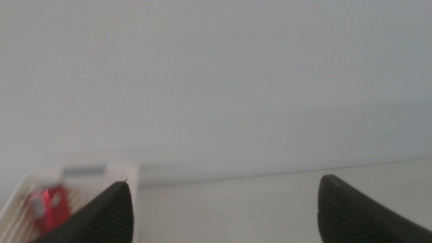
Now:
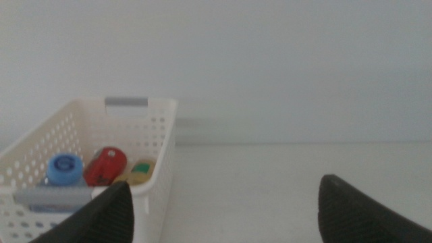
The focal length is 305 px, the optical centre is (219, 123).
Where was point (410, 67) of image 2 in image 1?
[360, 105]
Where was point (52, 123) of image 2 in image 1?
[10, 218]
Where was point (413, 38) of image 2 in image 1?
[363, 81]
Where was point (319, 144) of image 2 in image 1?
[278, 176]
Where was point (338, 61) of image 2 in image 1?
[293, 106]
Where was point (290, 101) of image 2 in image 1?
[249, 142]
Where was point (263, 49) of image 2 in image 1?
[221, 101]
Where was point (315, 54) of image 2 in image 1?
[271, 101]
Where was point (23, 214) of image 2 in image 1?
out of view
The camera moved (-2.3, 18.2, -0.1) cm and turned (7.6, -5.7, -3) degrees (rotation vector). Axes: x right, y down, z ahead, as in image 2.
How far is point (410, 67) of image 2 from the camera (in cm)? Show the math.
Match in image 1: (360, 105)
Lens distortion: small
With the camera's turn undone = (360, 105) rotated by (-7.6, 5.7, 3) degrees = (399, 154)
Parallax in y = 154 - 67 = 87 px
Pixels from centre = 154 - 123 = 31 px
Depth = (focal length · move down - pixels from centre · move ahead) / parallax = (305 · 18.2 - 31 · (-0.1)) / 87 = (5551 - (-3.1)) / 87 = 5554.1 / 87 = 63.8 cm
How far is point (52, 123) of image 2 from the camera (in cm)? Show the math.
Match in image 1: (10, 218)
Lens distortion: small
With the camera's turn undone = (10, 218) rotated by (-7.6, 5.7, 3) degrees = (38, 247)
Parallax in y = 247 - 123 = 124 px
Pixels from centre = 247 - 123 = 124 px
Depth = (focal length · move down - pixels from centre · move ahead) / parallax = (305 · 18.2 - 124 · (-0.1)) / 124 = (5551 - (-12.4)) / 124 = 5563.4 / 124 = 44.9 cm
